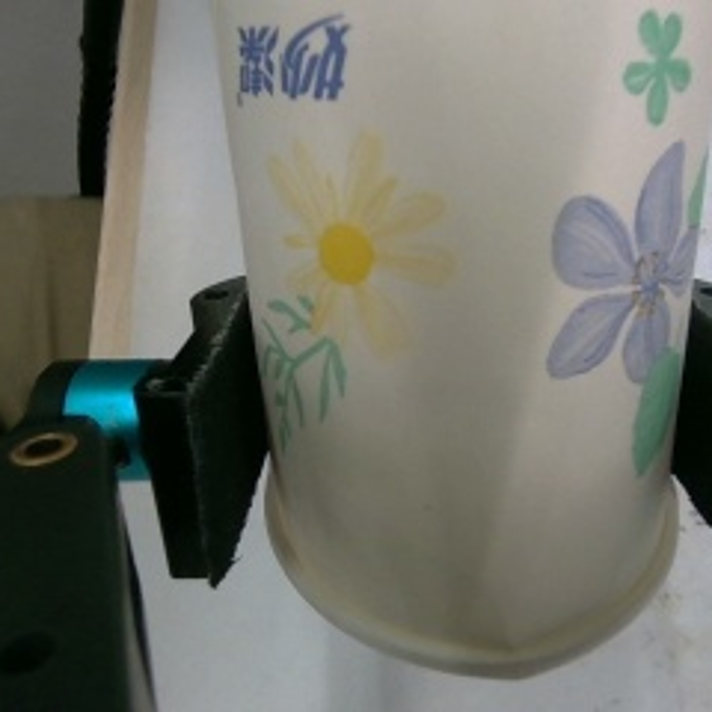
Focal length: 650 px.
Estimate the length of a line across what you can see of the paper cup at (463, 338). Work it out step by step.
Actual span: about 5.7 cm
Edge pixels: (256, 338), (686, 338)
Span in pixels = 686 - 256 = 430 px
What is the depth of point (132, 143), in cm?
23.0
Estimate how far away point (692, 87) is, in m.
0.071
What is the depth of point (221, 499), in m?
0.084
